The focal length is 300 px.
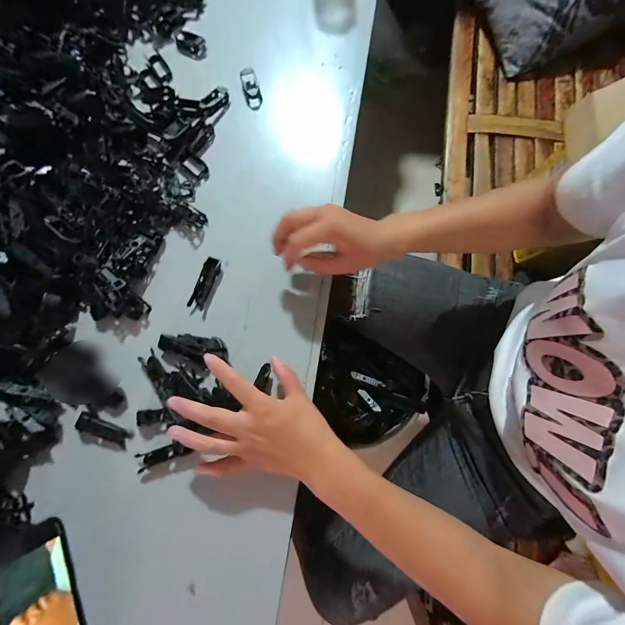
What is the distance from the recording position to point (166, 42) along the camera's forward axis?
1.552ft

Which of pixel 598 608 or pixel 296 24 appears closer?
pixel 598 608

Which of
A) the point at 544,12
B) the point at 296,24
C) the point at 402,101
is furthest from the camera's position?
the point at 402,101

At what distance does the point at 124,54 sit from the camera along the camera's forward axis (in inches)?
18.41

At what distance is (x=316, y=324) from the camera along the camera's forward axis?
1.228 ft

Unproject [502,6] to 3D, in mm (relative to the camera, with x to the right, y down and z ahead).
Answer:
(421, -677, 672)

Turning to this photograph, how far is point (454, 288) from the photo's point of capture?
47.3 cm

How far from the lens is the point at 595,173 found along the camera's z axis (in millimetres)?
249

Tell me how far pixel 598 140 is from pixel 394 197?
72.7 cm

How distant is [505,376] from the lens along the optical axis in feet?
1.215

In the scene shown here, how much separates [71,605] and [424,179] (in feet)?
4.035

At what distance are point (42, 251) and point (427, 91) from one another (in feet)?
3.867

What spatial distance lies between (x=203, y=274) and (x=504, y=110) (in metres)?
0.767

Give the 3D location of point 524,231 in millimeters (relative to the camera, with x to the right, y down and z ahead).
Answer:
(238, -91, 342)

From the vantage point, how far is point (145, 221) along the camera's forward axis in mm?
395

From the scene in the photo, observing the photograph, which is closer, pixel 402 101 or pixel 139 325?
pixel 139 325

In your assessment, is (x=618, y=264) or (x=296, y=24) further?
(x=296, y=24)

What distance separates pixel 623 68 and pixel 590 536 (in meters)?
0.969

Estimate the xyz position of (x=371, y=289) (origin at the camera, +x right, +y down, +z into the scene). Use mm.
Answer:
(91, -36, 474)

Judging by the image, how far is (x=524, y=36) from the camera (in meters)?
0.662

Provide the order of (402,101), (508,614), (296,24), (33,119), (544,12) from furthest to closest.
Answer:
(402,101) > (544,12) > (296,24) > (33,119) > (508,614)

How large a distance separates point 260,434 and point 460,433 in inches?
12.91

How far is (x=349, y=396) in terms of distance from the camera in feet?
1.841
